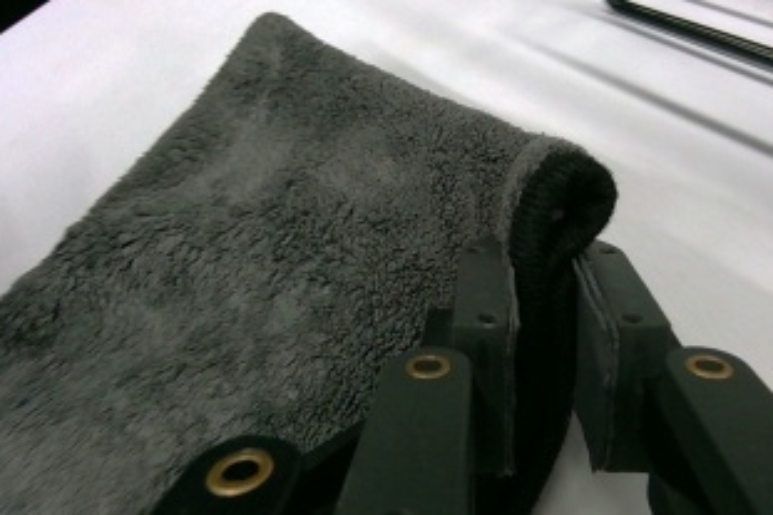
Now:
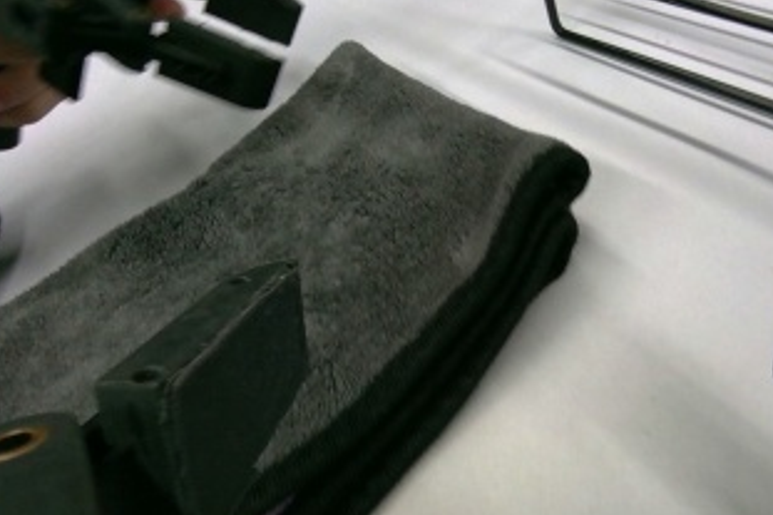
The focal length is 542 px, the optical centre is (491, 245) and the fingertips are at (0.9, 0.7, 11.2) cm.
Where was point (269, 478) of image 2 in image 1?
out of view
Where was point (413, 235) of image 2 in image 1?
[402, 315]
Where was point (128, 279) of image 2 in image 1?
[5, 385]
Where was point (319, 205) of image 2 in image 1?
[256, 269]
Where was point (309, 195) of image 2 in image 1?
[240, 253]
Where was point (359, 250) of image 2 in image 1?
[321, 340]
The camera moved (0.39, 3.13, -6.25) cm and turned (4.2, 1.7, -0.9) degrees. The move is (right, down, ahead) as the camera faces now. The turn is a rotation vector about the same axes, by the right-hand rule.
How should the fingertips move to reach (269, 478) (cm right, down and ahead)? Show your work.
In image 1: out of view, so can't triangulate
Depth ≈ 12.8 cm
Right of the camera = (x - centre x) * depth / focal length = (269 - 491) * 12.8 / 542 = -5.2 cm
Down from the camera = (y - centre y) * depth / focal length = (478 - 245) * 12.8 / 542 = 5.5 cm
From the fingertips = (right, down, depth) - fingertips = (-5.2, 5.5, 12.8) - (0.9, 0.7, 11.2) = (-6.1, 4.8, 1.6) cm
If I closed now, would that point be between the fingertips? no
